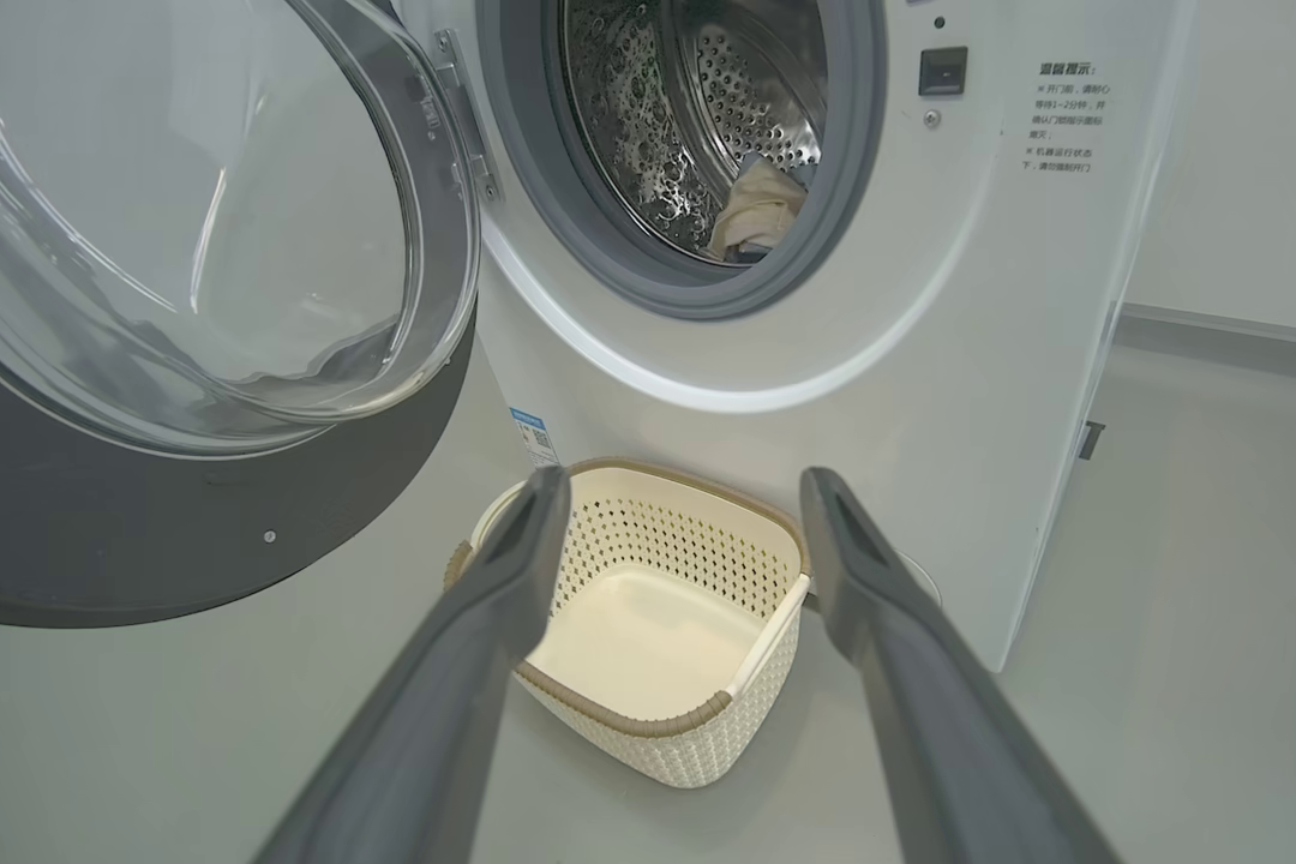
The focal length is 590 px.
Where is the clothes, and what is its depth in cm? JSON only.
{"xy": [757, 207], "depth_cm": 51.3}
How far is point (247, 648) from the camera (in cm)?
66.9
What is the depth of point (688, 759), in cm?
42.3
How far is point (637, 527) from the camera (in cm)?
62.0
